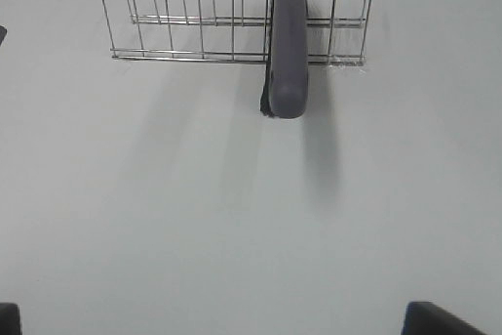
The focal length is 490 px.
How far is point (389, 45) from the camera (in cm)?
56.5
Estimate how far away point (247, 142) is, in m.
0.480
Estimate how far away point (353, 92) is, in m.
0.518
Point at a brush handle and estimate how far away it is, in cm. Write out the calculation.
Position in the image: (289, 46)
Edge pixels: (271, 55), (307, 55)
Size in pixels = 307 - 271 = 36 px
Physical size ≈ 2.5 cm
Depth = focal length * physical size / size in pixels = 490 * 2.5 / 36 = 34.0 cm
